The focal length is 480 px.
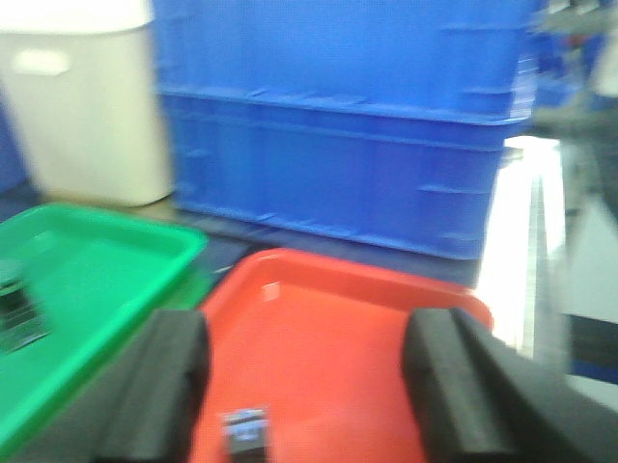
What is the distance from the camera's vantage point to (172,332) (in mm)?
100

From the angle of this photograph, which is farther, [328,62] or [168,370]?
[328,62]

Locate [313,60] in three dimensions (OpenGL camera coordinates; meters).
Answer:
(0.005, 0.161, -0.493)

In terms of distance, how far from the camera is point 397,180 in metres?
0.520

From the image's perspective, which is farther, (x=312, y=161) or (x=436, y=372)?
(x=312, y=161)

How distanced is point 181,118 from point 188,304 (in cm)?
23.6

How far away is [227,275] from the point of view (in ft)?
1.739

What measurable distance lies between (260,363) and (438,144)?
27.3 centimetres

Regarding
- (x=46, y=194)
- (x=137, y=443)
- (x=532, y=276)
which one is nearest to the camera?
(x=137, y=443)

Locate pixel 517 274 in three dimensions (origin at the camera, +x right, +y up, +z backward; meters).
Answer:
(0.217, -0.062, -0.501)

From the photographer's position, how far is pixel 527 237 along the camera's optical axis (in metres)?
0.543

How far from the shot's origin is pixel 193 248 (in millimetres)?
520

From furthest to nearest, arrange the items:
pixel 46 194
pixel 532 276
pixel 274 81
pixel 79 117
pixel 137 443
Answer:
pixel 46 194
pixel 79 117
pixel 274 81
pixel 532 276
pixel 137 443

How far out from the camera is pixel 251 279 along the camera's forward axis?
0.487m

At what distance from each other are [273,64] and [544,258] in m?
0.352

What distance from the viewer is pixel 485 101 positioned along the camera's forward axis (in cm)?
44.9

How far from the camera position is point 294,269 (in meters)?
0.495

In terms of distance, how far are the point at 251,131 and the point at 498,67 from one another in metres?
0.272

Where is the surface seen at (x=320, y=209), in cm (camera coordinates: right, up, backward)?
(1.4, 0.7, -57.8)

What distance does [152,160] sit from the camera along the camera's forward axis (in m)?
0.640

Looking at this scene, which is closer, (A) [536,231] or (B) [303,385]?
(B) [303,385]

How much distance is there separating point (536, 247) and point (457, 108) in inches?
7.23

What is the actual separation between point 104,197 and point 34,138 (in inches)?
4.73
